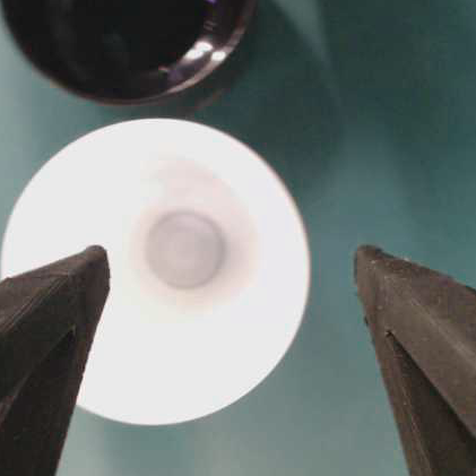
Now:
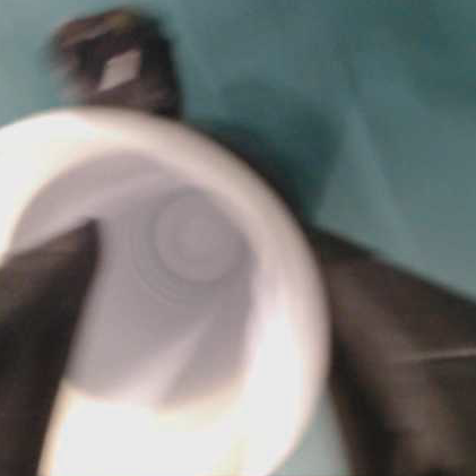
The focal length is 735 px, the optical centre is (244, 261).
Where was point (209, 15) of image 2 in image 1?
out of view
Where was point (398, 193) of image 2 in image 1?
[310, 37]
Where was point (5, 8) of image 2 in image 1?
out of view
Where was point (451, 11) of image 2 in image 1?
out of view
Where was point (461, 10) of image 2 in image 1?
out of view
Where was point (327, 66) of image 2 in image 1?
out of view
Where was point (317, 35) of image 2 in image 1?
out of view
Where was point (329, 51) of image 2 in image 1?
out of view
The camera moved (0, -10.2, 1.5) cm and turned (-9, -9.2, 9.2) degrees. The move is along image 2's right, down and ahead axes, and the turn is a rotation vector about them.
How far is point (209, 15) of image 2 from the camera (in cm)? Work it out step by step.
Same point in image 1: out of view, so can't triangulate
Depth ~ 21.0 cm
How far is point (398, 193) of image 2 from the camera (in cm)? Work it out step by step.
Same point in image 1: (310, 37)
Lens distortion: small
Without the rotation = (310, 37) rotated by (9, 9.2, -9.2) degrees = (389, -123)
Shift in y = -123 - 193 = -316 px
Pixels from centre = -123 - 261 = -384 px
Depth = (focal length * move down - pixels from centre * move ahead) / shift = (735 * (-10.2) - (-384) * 1.5) / (-316) = (-7497 - (-576)) / (-316) = -6921 / (-316) = 21.9 cm
